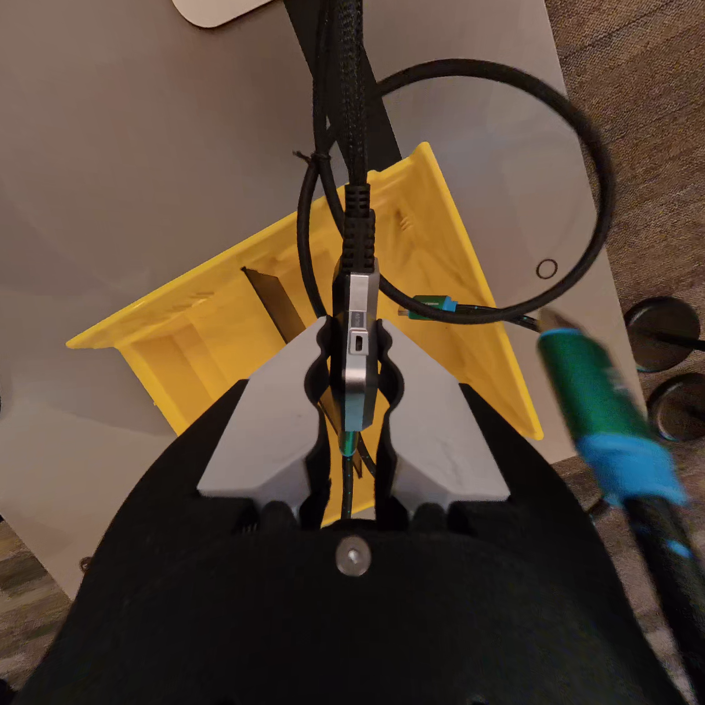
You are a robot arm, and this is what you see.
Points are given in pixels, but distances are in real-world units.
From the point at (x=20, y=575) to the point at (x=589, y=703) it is 223 cm.
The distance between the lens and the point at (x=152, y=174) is 28 cm.
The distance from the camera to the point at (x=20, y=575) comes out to 134 cm.
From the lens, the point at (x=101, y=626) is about 4 cm away.
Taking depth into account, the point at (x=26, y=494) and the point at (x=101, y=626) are 51 cm apart.
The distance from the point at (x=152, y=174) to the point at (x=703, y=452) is 172 cm.
